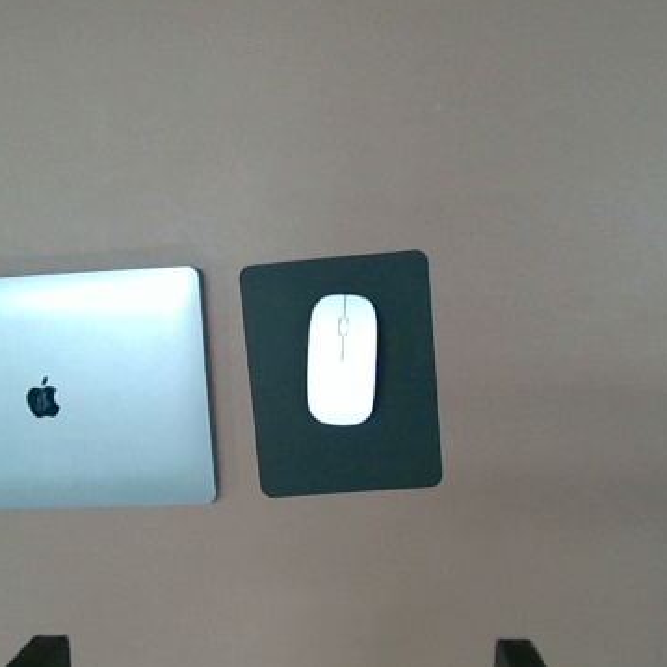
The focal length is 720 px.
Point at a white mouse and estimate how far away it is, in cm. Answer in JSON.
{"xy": [344, 326], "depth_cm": 61.6}
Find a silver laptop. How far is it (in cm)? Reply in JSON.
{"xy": [43, 391], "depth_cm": 64.9}
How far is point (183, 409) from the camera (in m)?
0.64
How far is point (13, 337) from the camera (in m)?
0.64
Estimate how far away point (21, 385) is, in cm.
65.0
